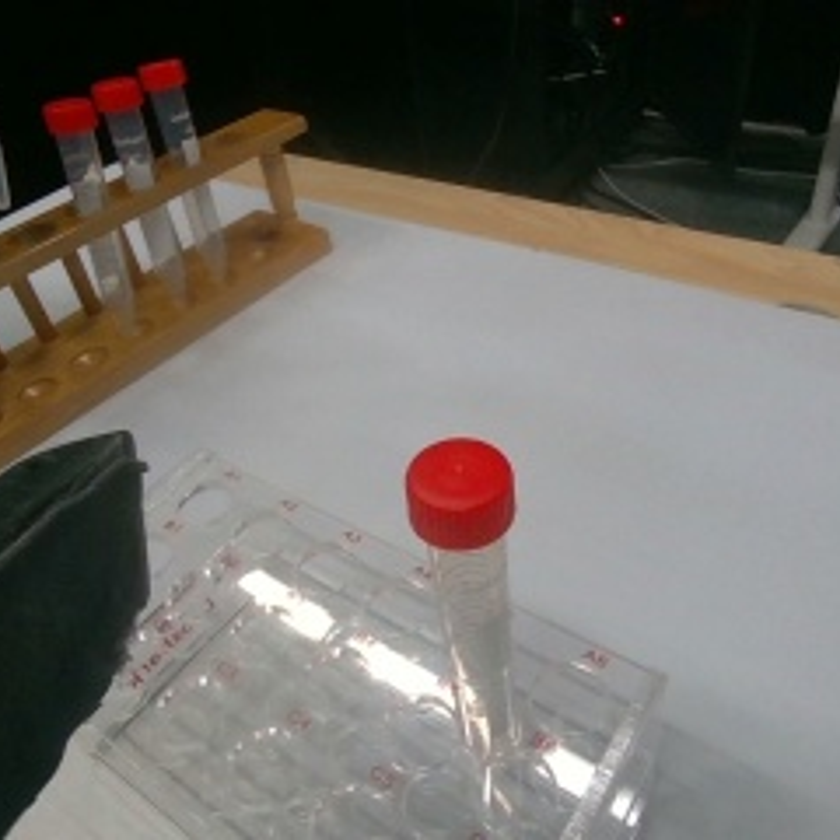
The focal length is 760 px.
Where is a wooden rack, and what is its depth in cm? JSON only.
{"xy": [12, 393], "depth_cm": 37.6}
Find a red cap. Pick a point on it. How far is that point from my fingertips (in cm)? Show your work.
Where the fingertips would meet: pixel (497, 463), depth ≈ 11.2 cm
Red cap: pixel (460, 477), depth ≈ 14.4 cm
Ahead = object depth - fingertip depth = 14.4 - 11.2 = 3.2 cm
Right of the fingertips ≈ -0.4 cm
Down from the fingertips ≈ 0.5 cm
Straight-line distance = √(ahead² + right² + down²) = √(3.2² + (-0.4)² + 0.5²) = 3.3 cm
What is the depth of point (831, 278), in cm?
44.2
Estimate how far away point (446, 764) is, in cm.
15.9
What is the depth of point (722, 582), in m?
0.269
